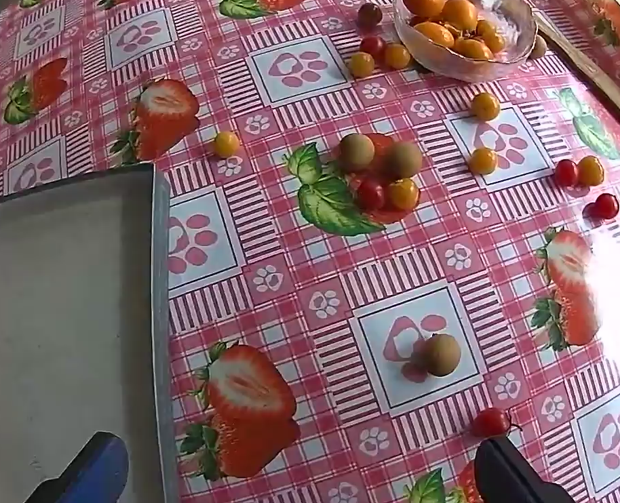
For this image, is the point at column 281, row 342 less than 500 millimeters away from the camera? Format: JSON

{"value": true}

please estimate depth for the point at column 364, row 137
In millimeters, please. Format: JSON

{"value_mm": 289}

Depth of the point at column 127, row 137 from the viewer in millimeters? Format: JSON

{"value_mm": 328}

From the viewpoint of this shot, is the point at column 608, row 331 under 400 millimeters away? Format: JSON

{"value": true}

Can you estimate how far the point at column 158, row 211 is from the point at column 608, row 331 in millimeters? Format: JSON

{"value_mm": 340}

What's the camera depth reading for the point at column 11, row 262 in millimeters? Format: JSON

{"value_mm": 293}

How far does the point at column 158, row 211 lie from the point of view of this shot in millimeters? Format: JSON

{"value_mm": 270}

